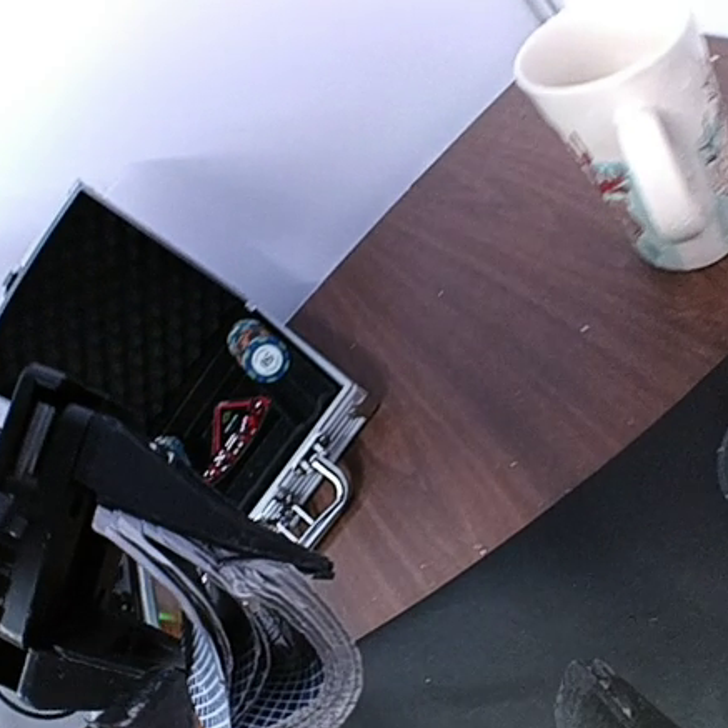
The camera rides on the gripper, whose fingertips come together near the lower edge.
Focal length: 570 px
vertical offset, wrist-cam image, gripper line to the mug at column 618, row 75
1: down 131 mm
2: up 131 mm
2

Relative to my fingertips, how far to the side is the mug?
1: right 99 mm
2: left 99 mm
1

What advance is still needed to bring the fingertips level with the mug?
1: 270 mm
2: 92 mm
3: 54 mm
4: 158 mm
4

